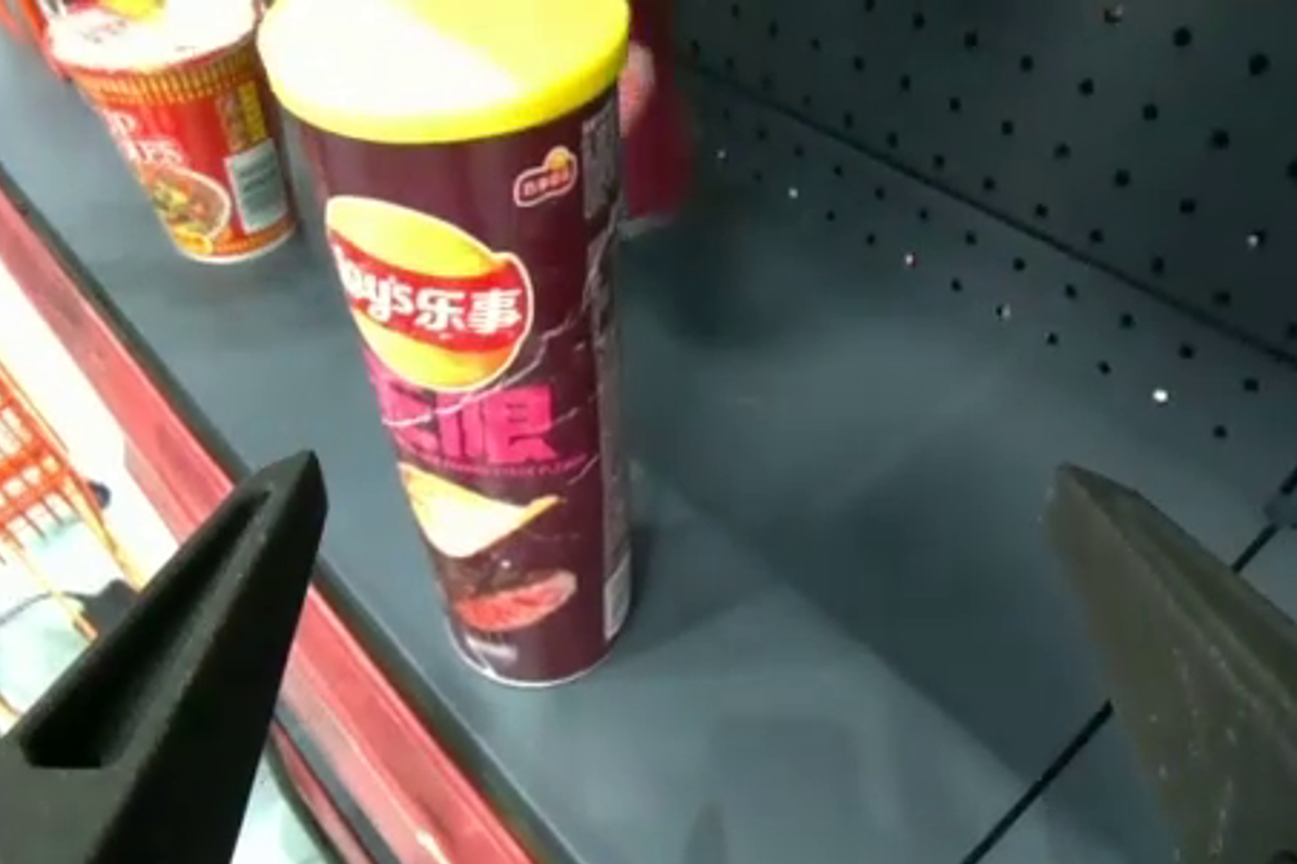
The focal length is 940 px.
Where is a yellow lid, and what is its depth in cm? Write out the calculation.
Location: (394, 70)
Edges: (268, 71), (618, 71)
Apparent size = 618 - 268 = 350 px
True size ≈ 6.4 cm
Depth = focal length · true size / apparent size = 940 · 6.4 / 350 = 17.2 cm
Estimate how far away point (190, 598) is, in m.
0.094
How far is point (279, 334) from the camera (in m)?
0.430
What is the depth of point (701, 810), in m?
0.293
